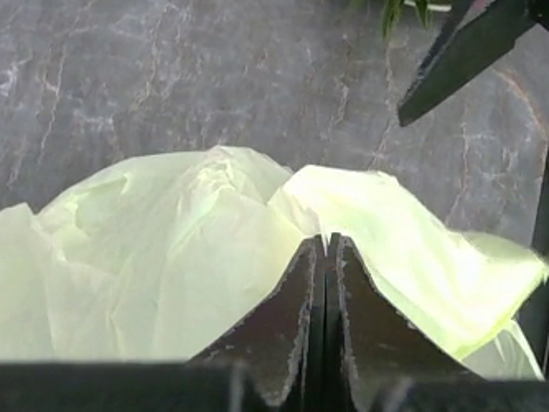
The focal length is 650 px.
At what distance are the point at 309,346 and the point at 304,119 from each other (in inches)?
16.41

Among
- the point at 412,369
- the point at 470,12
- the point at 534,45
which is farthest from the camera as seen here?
the point at 534,45

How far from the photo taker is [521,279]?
20.8 cm

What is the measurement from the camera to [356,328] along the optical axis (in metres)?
0.09

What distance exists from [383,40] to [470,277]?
0.37m

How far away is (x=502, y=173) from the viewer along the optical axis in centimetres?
51.2

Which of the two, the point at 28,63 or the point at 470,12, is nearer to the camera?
the point at 470,12

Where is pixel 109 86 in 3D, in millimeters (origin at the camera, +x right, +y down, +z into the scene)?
(-118, -87, 474)

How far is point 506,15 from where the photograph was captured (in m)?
0.25

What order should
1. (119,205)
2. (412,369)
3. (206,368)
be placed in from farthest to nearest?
(119,205)
(412,369)
(206,368)

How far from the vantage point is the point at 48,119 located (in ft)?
1.50

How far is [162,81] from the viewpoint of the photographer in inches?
19.05

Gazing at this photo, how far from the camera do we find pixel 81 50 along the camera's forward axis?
1.580ft

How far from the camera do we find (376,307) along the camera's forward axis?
10.3 cm

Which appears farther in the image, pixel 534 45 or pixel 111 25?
pixel 534 45

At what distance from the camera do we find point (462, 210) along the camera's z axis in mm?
491

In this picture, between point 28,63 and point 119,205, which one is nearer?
point 119,205

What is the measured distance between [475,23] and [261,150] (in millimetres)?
251

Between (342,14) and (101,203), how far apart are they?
29.4 centimetres

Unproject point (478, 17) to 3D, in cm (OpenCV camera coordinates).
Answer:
(7.8, -7.2, 23.8)

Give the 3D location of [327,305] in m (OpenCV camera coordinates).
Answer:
(0.009, 0.016, 0.107)

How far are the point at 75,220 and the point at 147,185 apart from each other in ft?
0.13

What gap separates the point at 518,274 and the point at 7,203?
0.33 m
